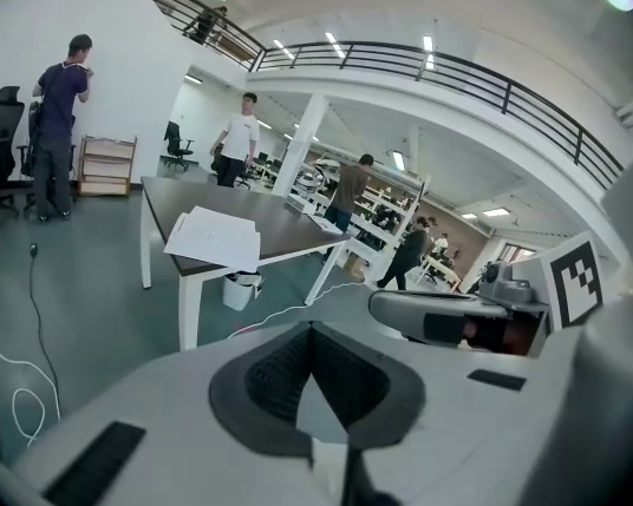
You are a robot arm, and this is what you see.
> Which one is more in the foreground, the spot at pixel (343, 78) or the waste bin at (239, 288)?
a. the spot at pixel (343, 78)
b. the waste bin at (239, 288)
b.
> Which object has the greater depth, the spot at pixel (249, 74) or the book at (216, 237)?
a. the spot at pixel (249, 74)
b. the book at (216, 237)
a.
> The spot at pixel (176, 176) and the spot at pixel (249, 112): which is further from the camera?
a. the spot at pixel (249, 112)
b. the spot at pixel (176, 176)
b.
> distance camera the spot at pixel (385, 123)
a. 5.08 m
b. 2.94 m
b.
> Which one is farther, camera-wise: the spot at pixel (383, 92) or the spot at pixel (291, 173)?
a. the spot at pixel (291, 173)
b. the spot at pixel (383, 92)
a.
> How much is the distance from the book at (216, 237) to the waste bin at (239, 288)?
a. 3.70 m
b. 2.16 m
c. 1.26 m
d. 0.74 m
d.
